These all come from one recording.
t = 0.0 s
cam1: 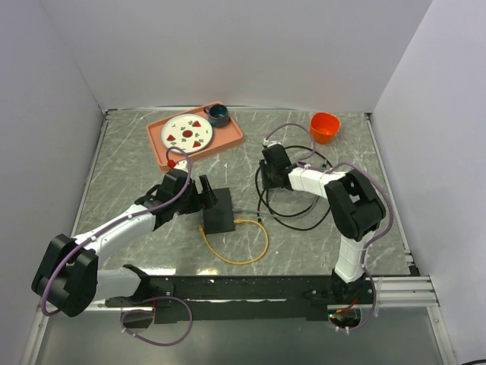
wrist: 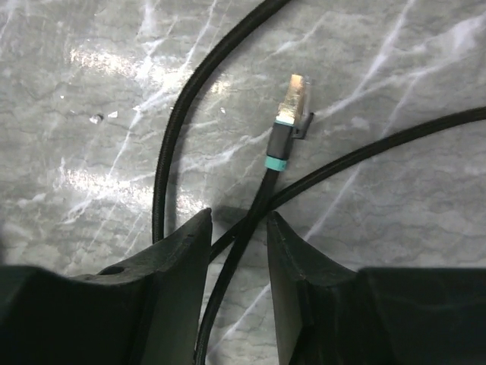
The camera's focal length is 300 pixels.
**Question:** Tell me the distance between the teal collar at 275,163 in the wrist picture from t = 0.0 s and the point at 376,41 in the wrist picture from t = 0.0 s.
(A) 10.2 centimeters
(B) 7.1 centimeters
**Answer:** B

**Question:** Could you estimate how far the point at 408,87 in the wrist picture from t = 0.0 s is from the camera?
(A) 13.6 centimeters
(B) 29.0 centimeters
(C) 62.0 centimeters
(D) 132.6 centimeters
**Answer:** A

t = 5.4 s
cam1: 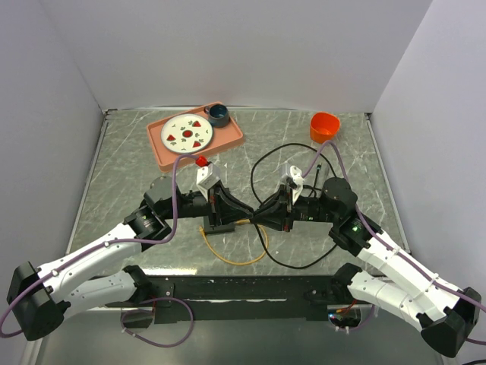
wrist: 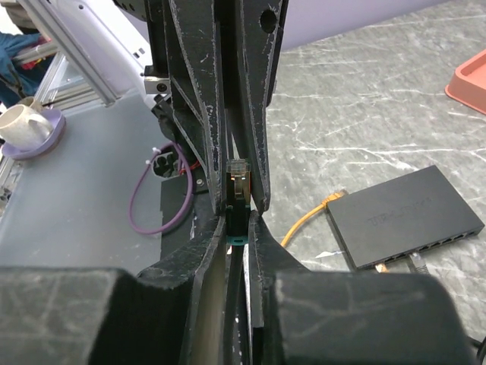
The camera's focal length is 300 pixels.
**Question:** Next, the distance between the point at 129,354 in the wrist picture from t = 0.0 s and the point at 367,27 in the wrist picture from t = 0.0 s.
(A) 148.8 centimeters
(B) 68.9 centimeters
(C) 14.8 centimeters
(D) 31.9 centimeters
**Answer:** C

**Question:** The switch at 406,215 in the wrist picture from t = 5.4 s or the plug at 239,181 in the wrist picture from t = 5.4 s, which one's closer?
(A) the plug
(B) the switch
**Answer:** A

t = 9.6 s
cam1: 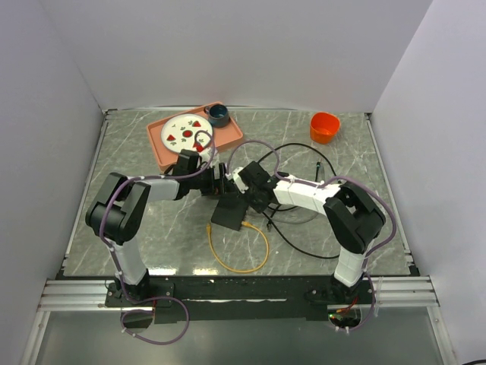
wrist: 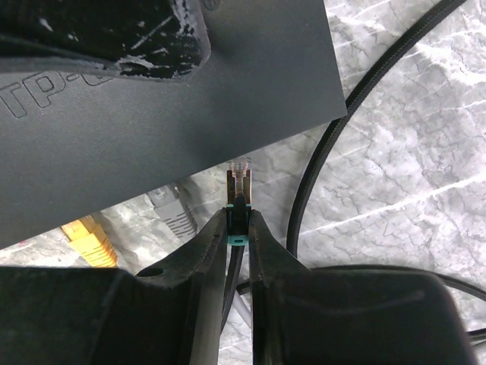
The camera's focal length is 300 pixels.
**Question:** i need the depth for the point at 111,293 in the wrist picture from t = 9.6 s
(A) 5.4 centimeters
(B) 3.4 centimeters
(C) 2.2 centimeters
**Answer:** B

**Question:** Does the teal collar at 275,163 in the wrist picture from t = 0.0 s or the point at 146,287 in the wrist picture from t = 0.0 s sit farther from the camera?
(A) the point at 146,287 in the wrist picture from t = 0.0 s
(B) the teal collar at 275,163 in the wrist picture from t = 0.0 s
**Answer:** B

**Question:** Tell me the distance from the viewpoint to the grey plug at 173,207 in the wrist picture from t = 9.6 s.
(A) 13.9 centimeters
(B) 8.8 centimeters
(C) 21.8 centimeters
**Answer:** A

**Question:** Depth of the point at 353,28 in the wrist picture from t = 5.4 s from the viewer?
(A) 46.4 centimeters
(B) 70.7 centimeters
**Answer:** B

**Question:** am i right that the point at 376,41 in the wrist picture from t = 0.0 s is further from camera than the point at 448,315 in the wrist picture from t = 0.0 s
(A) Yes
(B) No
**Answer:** A

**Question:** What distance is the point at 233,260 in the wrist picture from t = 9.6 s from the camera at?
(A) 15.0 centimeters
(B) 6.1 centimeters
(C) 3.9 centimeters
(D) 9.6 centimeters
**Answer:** A

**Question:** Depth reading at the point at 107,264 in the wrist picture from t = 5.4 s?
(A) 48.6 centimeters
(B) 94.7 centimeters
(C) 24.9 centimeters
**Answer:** A

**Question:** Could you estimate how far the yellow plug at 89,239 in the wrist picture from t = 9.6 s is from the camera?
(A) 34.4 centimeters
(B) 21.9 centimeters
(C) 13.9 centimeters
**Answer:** C

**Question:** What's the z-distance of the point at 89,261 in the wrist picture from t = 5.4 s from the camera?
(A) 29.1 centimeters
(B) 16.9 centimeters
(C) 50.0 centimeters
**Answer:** C

